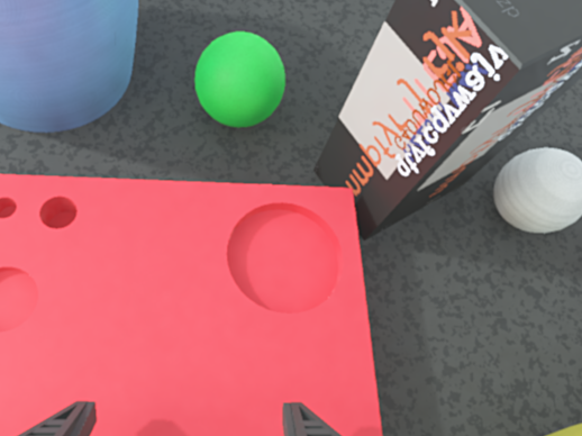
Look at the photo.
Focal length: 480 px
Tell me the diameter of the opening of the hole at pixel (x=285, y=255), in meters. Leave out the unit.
0.047

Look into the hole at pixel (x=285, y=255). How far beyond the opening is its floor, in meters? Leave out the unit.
0.007

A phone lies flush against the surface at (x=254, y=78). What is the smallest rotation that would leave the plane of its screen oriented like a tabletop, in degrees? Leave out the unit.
38

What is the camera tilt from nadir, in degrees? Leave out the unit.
28

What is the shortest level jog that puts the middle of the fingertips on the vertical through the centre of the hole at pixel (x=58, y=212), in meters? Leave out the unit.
0.091

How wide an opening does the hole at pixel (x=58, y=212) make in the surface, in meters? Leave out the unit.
0.014

